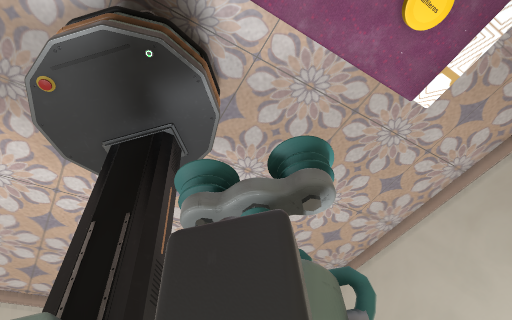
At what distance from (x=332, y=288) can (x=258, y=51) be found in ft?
3.682

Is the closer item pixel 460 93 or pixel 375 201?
pixel 460 93

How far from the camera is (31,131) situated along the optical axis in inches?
48.85

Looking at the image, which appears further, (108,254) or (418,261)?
(418,261)

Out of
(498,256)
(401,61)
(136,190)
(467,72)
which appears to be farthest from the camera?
(498,256)

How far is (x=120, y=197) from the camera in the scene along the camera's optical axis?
2.594 feet

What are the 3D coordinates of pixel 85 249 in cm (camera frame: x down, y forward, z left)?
(19.7, 68.4, 37.6)

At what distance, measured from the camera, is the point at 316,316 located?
0.268 feet

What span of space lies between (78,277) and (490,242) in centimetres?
169.0

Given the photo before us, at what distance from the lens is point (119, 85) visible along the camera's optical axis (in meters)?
0.891

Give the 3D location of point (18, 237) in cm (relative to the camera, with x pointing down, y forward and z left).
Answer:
(40.8, 163.3, 125.1)

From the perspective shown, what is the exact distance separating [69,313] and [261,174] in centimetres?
104.1

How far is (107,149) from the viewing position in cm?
100.5

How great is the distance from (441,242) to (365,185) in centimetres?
50.8

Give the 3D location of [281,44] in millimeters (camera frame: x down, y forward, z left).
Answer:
(-418, 1121, -92)

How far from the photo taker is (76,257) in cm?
67.4

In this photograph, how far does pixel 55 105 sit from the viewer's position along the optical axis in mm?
910

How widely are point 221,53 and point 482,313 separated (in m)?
1.591

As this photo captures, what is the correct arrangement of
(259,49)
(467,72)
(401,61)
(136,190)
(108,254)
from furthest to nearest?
1. (467,72)
2. (259,49)
3. (136,190)
4. (108,254)
5. (401,61)

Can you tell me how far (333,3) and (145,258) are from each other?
579mm

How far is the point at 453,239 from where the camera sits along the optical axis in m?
1.608

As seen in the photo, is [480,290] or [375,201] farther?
[375,201]

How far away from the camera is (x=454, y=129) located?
4.814 feet
